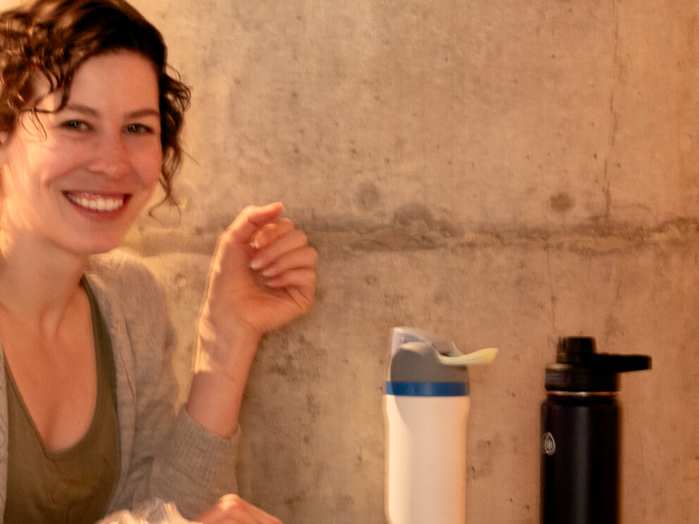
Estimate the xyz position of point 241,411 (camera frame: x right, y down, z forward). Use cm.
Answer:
(-18, 25, 281)

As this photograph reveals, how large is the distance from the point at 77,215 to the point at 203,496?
471 mm

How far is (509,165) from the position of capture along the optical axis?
2.71 metres

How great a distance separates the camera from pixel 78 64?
254cm

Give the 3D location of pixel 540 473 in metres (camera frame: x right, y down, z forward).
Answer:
(0.30, 0.33, 2.63)

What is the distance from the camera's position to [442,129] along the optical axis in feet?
8.92

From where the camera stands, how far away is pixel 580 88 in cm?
272

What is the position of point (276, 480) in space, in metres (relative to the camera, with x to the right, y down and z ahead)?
(-0.12, 0.36, 2.80)

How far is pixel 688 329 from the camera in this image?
278 cm

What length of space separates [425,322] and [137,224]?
0.53m

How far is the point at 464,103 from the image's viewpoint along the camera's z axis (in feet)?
8.90

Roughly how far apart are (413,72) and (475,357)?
1.73ft

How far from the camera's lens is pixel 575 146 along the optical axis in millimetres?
2718

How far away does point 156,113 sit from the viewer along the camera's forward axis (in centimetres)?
263

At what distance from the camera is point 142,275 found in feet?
9.11

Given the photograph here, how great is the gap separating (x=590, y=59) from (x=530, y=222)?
0.28 meters

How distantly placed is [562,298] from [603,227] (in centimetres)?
13

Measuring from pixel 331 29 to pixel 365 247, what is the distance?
1.16ft
